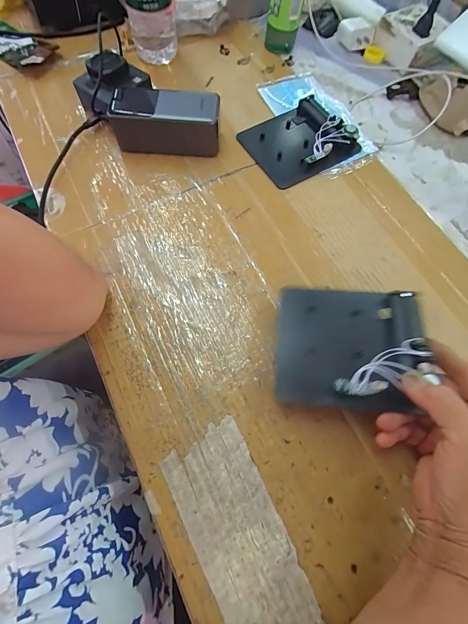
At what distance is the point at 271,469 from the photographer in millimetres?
260

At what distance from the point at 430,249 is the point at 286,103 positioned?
28.5cm

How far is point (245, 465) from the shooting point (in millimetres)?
260

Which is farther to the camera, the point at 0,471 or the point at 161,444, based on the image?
the point at 161,444

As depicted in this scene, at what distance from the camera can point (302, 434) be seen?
0.889ft

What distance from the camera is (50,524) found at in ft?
0.70

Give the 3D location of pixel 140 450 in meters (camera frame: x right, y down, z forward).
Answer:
(-0.082, 0.121, 0.263)

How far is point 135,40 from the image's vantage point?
470 millimetres

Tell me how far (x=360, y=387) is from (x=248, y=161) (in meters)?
0.31

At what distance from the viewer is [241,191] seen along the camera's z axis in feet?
1.23

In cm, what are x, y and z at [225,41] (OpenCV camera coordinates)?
(-1.5, -44.0, 48.5)

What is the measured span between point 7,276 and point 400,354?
0.961 ft

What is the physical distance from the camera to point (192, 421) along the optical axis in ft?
0.90

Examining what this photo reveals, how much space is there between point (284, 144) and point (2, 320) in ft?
1.24

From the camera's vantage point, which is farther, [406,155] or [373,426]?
[406,155]

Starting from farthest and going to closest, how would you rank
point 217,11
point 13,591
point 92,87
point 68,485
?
point 217,11
point 92,87
point 68,485
point 13,591

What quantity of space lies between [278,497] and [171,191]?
34.6 cm

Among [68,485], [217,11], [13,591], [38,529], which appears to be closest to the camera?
[13,591]

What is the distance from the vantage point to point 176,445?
265mm

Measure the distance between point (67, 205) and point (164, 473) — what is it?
319 millimetres

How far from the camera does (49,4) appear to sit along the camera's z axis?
48.6cm

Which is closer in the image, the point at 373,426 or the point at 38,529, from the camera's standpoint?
the point at 38,529

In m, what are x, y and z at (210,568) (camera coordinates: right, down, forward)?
(-0.018, 0.200, 0.233)
